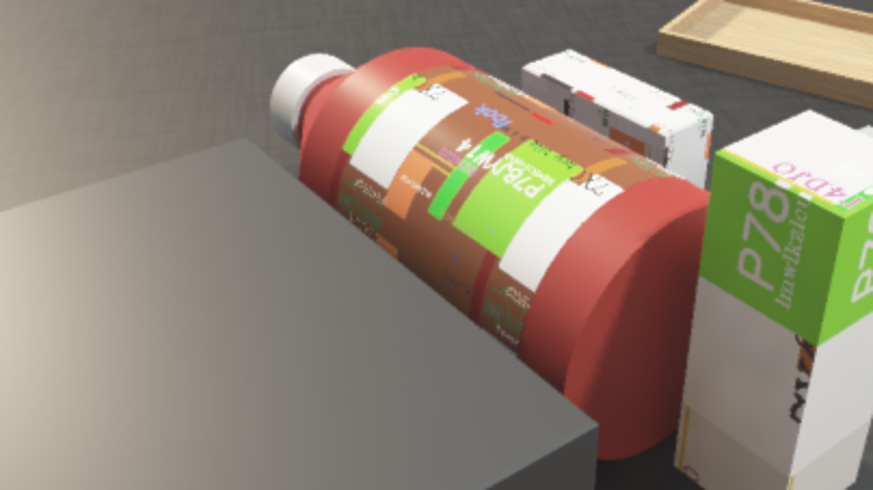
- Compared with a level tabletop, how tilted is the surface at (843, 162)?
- 0 degrees.
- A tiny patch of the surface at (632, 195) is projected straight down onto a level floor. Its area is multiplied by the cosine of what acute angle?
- 5 degrees.
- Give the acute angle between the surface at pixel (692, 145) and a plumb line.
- 0 degrees.
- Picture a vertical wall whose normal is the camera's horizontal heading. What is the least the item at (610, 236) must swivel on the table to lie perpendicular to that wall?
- 36 degrees.
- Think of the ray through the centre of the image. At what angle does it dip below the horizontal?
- 33 degrees.
